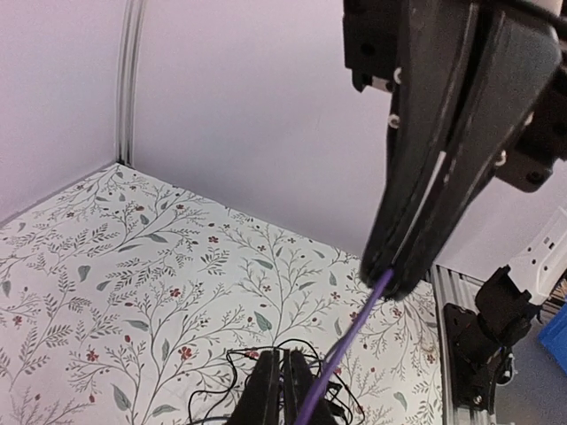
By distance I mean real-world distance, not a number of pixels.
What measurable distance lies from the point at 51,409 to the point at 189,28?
623 mm

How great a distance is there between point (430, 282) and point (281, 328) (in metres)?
0.337

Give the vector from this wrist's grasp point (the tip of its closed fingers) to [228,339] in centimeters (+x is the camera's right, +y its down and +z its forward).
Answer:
(-6.2, 10.2, 23.4)

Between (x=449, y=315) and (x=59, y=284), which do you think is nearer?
(x=59, y=284)

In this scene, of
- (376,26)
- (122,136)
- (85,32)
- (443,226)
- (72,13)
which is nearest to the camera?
(443,226)

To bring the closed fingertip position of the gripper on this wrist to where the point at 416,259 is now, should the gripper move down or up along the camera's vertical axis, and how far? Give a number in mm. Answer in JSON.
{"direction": "up", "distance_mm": 41}

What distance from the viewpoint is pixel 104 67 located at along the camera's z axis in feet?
1.641

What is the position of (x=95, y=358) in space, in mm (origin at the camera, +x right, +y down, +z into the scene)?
(-199, 161, 255)

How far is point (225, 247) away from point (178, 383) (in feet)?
0.773

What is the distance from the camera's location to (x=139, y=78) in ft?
1.869

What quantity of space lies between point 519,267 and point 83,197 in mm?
691

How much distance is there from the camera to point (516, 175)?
0.097 metres

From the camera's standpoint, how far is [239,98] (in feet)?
1.734

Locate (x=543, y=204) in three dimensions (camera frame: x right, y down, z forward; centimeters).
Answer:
(51.6, -0.8, 43.8)

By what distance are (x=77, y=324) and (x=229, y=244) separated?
26.2cm

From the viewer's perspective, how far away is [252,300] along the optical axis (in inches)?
15.30

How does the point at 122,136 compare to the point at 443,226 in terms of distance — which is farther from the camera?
the point at 122,136

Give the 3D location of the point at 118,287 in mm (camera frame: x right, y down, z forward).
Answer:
(-211, 103, 345)

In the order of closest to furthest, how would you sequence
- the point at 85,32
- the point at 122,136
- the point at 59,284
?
the point at 59,284, the point at 85,32, the point at 122,136

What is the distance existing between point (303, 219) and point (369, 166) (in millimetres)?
170

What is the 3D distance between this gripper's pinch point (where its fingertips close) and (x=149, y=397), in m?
0.240

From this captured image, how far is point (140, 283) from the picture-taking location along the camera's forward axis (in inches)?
14.22

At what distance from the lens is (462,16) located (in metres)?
0.058

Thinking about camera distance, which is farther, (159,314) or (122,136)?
(122,136)

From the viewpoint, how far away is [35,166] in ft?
1.392

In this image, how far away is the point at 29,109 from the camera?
0.369m

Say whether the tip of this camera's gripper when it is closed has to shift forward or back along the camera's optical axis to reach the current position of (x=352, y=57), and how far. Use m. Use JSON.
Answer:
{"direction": "forward", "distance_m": 0.019}
